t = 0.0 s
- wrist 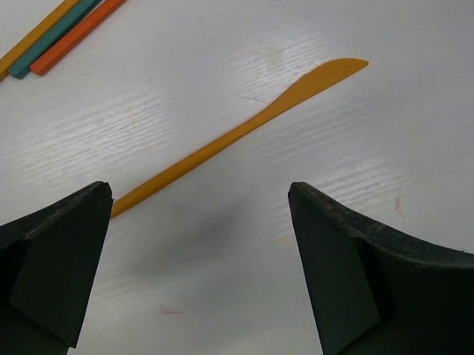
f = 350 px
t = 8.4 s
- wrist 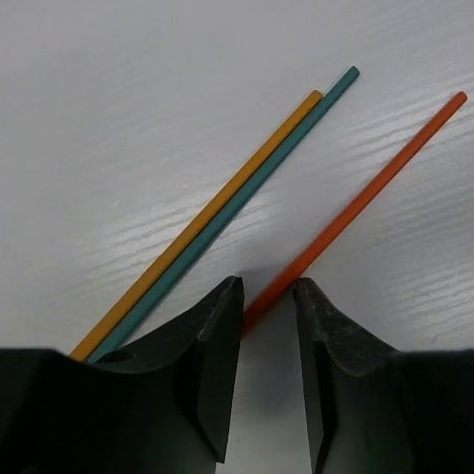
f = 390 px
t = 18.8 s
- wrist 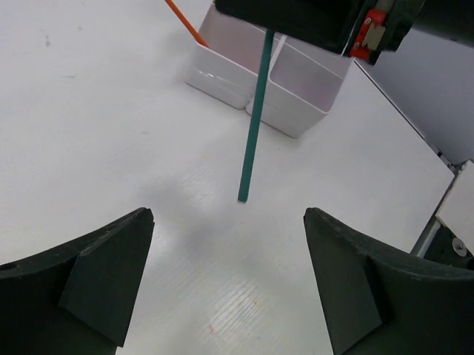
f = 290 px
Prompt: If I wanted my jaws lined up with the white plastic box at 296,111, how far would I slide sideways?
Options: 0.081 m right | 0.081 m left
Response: 0.081 m right

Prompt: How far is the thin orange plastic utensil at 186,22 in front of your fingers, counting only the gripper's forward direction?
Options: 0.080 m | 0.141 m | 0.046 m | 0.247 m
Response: 0.247 m

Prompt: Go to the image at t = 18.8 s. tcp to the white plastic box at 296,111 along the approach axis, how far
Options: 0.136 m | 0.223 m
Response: 0.223 m

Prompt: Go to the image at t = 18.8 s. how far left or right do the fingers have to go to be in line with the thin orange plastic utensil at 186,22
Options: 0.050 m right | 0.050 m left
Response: 0.050 m left

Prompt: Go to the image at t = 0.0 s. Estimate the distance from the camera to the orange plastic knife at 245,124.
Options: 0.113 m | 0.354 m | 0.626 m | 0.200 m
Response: 0.200 m

